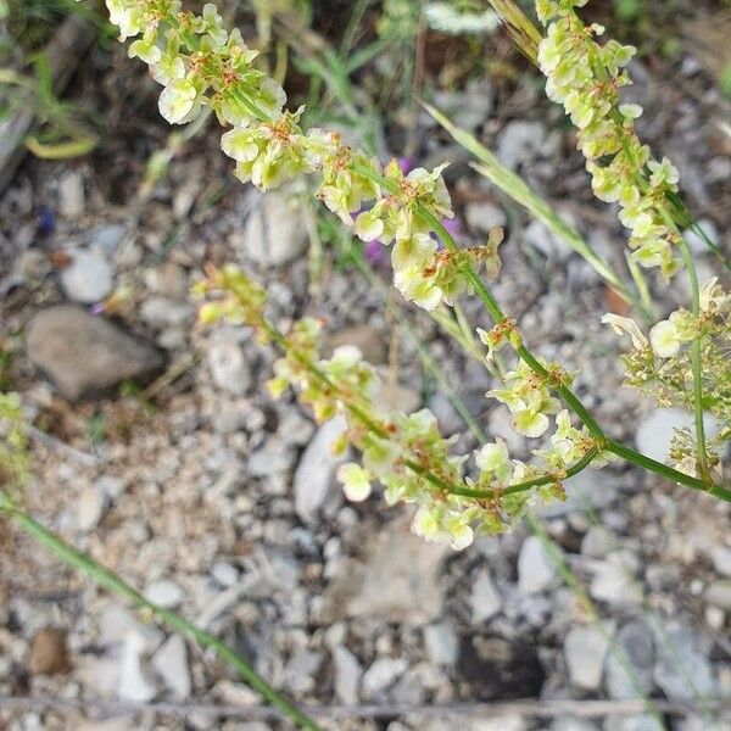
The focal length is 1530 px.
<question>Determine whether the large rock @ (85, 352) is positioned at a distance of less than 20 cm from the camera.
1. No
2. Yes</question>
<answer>1. No</answer>
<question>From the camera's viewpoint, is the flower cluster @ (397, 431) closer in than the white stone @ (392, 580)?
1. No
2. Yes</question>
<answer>2. Yes</answer>
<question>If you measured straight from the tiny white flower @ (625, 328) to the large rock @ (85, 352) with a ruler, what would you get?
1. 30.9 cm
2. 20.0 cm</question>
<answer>1. 30.9 cm</answer>
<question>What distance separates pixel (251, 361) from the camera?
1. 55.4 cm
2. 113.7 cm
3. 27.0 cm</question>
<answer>1. 55.4 cm</answer>
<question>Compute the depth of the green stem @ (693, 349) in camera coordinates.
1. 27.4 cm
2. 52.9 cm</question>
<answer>1. 27.4 cm</answer>
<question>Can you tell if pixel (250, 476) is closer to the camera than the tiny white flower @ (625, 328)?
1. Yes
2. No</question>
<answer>2. No</answer>
